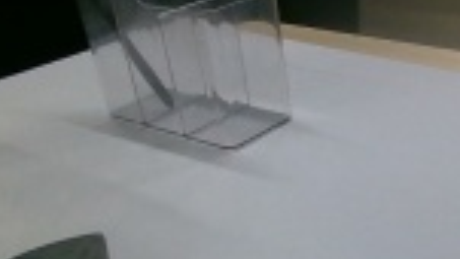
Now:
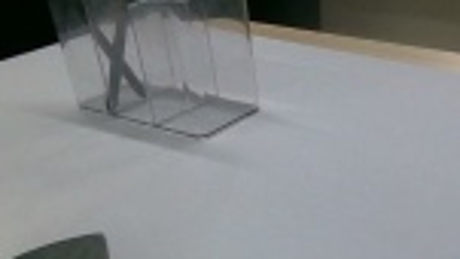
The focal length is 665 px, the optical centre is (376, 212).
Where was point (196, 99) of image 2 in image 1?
[226, 107]
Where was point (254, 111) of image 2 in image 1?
[285, 120]
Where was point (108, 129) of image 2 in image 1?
[138, 139]
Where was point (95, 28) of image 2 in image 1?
[125, 36]
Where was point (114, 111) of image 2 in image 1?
[145, 120]
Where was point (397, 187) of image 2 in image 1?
[431, 203]
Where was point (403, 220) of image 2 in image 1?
[437, 240]
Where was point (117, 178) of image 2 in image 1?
[144, 191]
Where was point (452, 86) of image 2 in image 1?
out of view
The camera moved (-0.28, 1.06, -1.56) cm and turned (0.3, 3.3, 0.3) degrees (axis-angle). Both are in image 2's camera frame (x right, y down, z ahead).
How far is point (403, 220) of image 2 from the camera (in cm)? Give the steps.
Match in image 1: (437, 240)
Lens distortion: small
With the camera's turn undone = (437, 240) rotated by (-0.3, -3.3, -0.3) degrees = (399, 243)
Parallax in y = 243 - 220 = 23 px
Pixels from centre = 243 - 212 = 31 px
Depth = (focal length * move down - pixels from centre * move ahead) / parallax = (665 * 1.06 - 31 * (-1.56)) / 23 = (704.9 - (-48.36)) / 23 = 753.26 / 23 = 32.8 cm
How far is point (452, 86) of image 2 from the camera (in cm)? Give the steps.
Match in image 1: out of view, so can't triangulate
Estimated depth: about 47.3 cm
